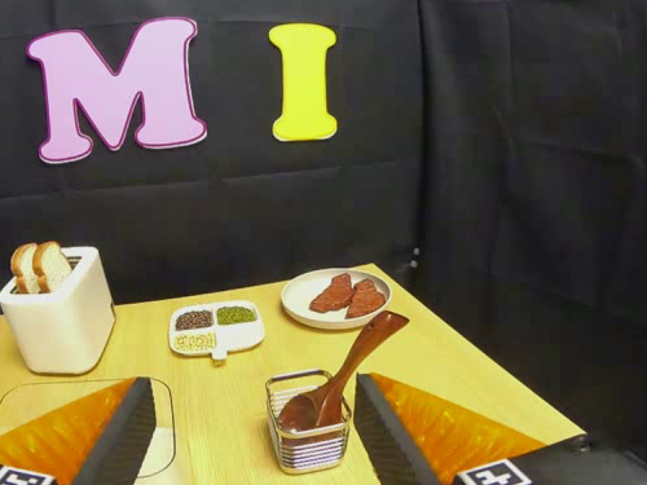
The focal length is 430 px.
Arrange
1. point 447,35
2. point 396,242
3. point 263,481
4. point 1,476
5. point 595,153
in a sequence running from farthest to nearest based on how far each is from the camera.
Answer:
1. point 396,242
2. point 447,35
3. point 595,153
4. point 263,481
5. point 1,476

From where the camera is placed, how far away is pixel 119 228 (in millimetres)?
802

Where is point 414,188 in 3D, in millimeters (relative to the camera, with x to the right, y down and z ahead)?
(264, -169, 1154)

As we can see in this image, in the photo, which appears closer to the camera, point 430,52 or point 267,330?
point 267,330

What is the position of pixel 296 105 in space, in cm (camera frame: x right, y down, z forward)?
(-5.4, -35.8, 90.8)

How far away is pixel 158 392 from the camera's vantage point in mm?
524

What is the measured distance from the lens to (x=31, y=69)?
59.9 cm

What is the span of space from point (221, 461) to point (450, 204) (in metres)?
0.912

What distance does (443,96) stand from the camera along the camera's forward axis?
1029mm

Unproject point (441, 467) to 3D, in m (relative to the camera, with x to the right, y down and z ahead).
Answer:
(0.033, 0.066, 0.089)

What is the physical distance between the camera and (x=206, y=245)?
90.9 cm

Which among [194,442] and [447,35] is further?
[447,35]

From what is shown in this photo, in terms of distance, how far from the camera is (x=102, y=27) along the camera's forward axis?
642 millimetres

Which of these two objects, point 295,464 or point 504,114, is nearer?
point 295,464

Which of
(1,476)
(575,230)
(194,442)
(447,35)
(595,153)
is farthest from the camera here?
(447,35)

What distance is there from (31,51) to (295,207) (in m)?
0.724

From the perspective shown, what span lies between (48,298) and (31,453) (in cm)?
50.2

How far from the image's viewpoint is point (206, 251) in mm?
914

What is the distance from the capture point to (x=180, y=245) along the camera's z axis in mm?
880

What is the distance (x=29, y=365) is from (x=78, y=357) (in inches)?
3.71

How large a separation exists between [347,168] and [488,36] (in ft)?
1.782

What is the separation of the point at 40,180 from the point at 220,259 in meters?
0.452

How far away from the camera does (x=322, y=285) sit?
832mm
